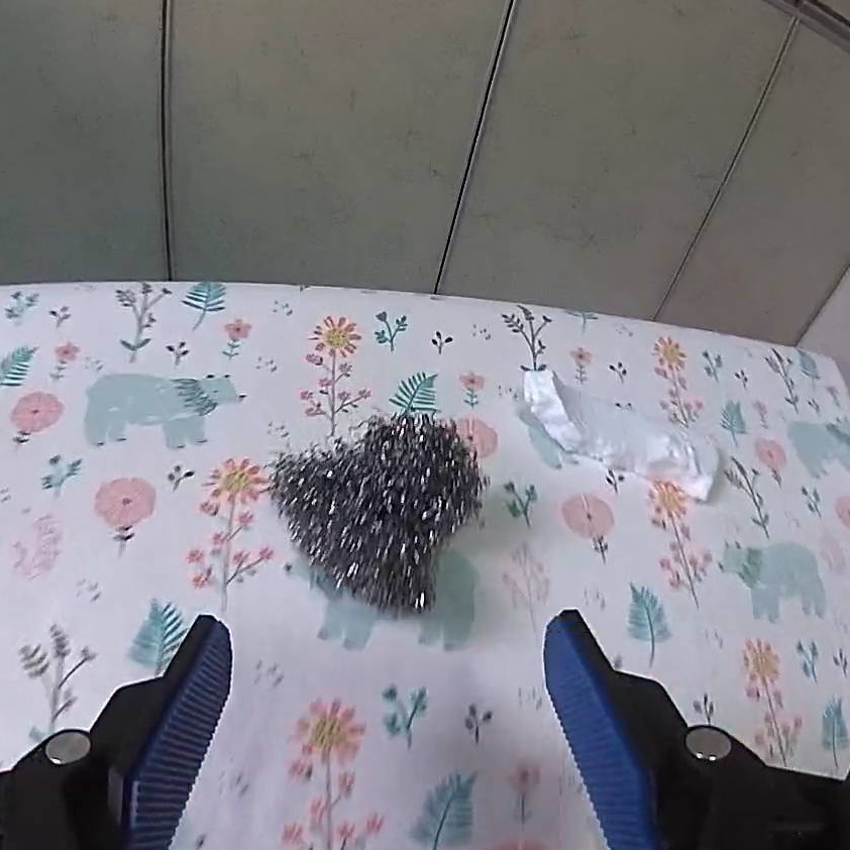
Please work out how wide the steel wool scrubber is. around 0.058 m
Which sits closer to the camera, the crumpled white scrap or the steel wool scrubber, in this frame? the steel wool scrubber
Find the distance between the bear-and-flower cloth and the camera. around 0.203 m
